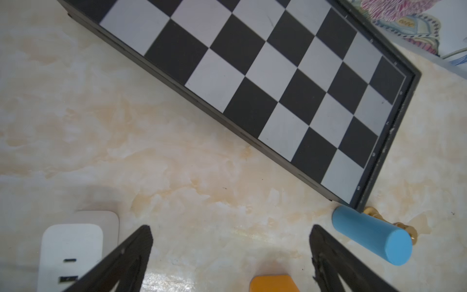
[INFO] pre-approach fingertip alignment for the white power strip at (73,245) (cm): 11.7 left, 3.1 down
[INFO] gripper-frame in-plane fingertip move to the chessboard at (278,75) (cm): 4.1 right, 7.2 up
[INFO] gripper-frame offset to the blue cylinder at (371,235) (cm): 12.8 right, 5.0 down, 3.5 forward
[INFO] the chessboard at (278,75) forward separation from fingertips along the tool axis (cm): 9.1
